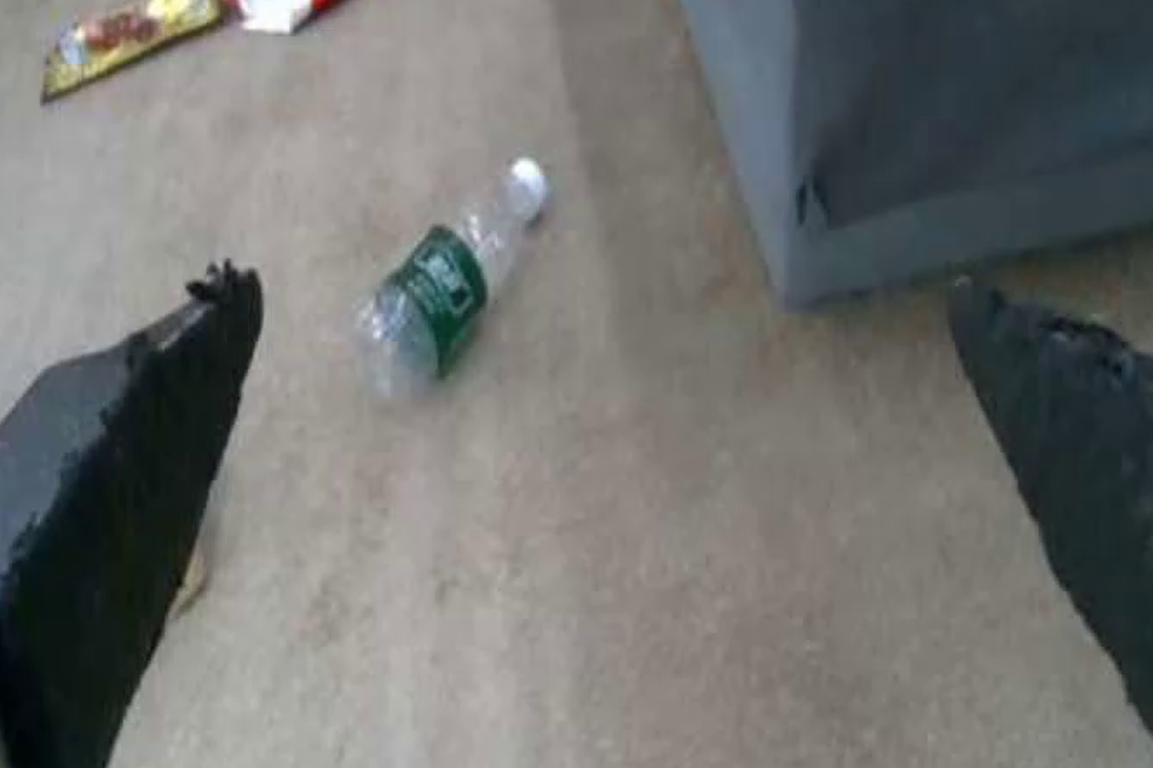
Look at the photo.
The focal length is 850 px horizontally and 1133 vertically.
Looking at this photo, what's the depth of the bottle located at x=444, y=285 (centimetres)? around 57.6 cm
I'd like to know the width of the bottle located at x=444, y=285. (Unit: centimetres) around 6.1 cm
